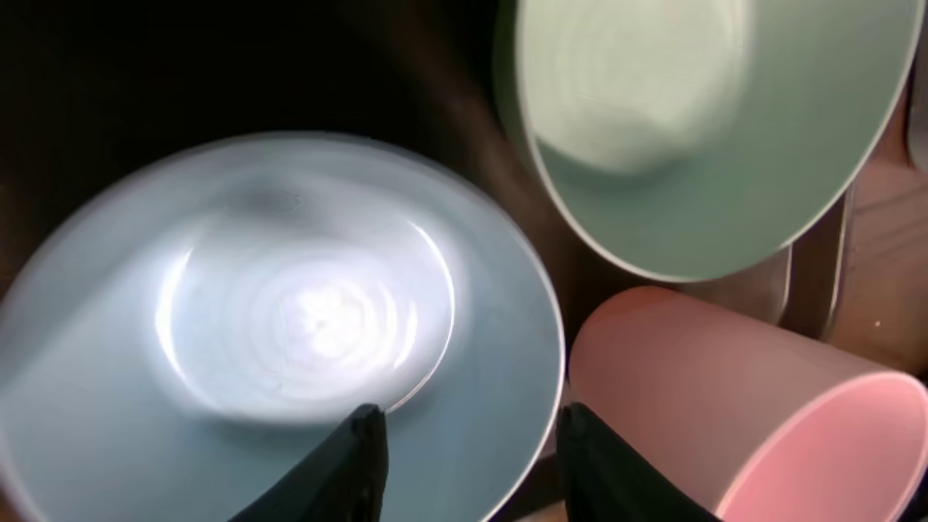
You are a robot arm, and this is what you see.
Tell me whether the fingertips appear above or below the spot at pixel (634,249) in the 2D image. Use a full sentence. The fingertips appear below the spot at pixel (634,249) in the 2D image.
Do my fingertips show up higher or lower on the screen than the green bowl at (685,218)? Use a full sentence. In the photo, the fingertips appear lower than the green bowl at (685,218).
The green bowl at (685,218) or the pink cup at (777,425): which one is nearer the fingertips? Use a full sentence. In the comparison of the green bowl at (685,218) and the pink cup at (777,425), the gripper's nearest is the pink cup.
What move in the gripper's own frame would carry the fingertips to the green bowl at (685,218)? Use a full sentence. The gripper should go 68 mm to the right, 20 mm up and 66 mm forward.
